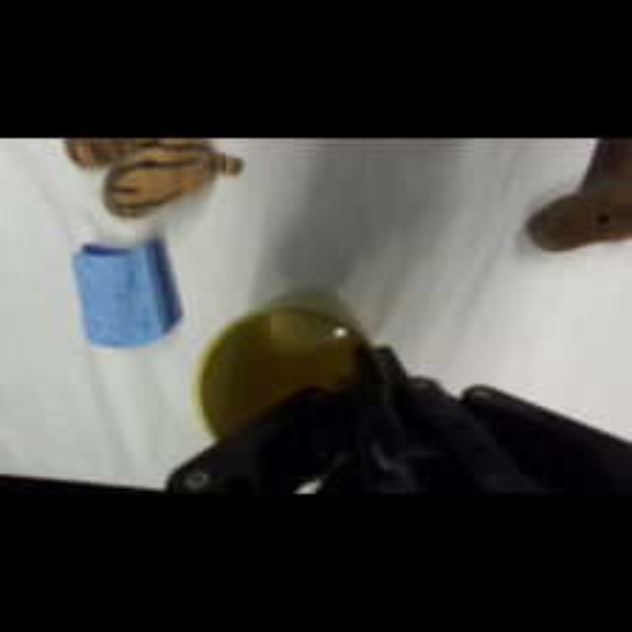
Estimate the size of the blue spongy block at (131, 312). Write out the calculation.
Physical size ≈ 7.1 cm
Edges: (121, 252), (137, 346)
Size in pixels = √((137 − 121)² + (346 − 252)²) = 95 px
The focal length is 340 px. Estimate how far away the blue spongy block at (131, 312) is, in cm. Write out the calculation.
Depth = focal length × physical size / size in pixels = 340 × 7.1 / 95 = 25.4 cm
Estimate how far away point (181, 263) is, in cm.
28.5
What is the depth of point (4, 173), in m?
0.259
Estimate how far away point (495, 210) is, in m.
0.280
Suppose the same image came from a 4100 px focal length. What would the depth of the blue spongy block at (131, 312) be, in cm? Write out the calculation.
Depth = focal length × physical size / size in pixels = 4100 × 7.1 / 95 = 306.4 cm
